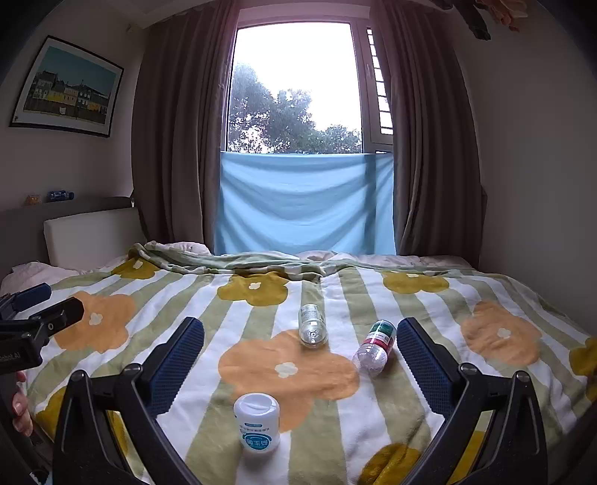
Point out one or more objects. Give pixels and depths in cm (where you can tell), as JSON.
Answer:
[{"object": "red-green labelled bottle", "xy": [375, 347], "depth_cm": 38.0}, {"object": "silver-capped clear bottle", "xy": [312, 325]}, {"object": "white plastic jar", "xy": [256, 422], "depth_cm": 21.8}]

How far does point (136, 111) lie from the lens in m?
0.96

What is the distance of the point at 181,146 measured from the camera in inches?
39.83

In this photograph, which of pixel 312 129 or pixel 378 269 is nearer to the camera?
pixel 378 269

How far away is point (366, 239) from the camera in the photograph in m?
1.34

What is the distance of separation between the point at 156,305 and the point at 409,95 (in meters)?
1.49

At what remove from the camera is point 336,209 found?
4.248 feet

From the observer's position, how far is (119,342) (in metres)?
0.40

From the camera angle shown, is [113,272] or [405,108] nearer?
[113,272]

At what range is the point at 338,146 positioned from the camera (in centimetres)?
123.6

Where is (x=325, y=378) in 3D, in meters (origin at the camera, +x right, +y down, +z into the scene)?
(0.049, 0.223, 0.373)

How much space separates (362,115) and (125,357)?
5.015 ft

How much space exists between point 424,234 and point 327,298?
0.79m

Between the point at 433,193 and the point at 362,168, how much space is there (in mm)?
429

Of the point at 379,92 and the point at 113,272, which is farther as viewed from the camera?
the point at 379,92

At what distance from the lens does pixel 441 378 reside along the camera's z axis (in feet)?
0.21

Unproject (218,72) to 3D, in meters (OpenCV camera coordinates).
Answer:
(-0.449, -1.027, 0.929)

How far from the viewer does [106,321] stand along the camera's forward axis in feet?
1.46
